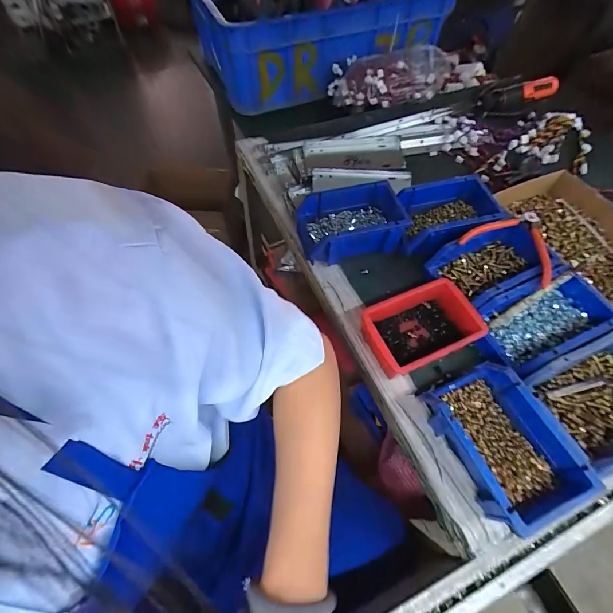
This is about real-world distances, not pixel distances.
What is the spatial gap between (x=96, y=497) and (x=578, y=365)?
0.552m

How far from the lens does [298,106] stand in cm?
87.1

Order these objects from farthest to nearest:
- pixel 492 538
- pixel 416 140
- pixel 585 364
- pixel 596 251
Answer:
pixel 416 140, pixel 596 251, pixel 585 364, pixel 492 538

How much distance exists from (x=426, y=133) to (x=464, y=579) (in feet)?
2.436

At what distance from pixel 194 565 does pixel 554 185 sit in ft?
2.614

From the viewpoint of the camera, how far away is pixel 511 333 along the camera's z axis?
0.478 metres

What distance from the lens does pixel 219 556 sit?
16.98 inches

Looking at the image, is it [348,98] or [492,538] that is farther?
[348,98]

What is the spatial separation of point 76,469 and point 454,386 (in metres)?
0.391

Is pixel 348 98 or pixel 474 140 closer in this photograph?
pixel 474 140

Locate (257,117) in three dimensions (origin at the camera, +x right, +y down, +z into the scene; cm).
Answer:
(-12.8, -49.6, 89.6)

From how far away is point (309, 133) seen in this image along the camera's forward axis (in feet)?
2.353

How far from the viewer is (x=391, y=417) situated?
1.466ft

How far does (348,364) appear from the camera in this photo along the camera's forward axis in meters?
0.795

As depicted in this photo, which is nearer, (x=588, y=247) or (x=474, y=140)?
(x=588, y=247)

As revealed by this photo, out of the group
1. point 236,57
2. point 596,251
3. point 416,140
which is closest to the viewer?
point 596,251

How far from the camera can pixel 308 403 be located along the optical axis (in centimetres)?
31.1

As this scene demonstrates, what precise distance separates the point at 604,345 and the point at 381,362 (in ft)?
0.876

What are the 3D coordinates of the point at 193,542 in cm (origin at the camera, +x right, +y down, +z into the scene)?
(-12.9, 27.1, 39.2)

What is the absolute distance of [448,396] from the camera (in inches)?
16.74

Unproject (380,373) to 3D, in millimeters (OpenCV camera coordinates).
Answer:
(103, 93, 476)

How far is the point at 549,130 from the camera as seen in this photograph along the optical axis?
72.3 cm

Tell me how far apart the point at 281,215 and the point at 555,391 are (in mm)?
474
